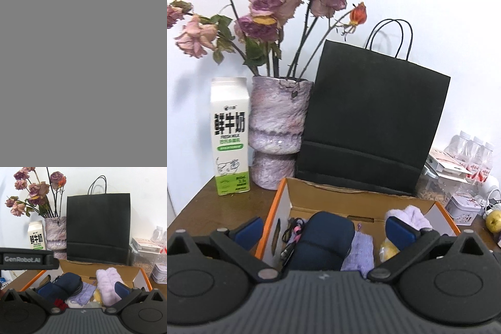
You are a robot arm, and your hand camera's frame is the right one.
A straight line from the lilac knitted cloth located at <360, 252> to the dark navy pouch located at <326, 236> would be 7.1 centimetres long.
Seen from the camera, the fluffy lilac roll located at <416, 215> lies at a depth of 26.6 centimetres.
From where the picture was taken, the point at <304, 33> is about 24.7 centimetres away.
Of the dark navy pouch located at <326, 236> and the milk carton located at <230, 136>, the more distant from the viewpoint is the milk carton.
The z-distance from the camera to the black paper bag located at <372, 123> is 35.2 centimetres.
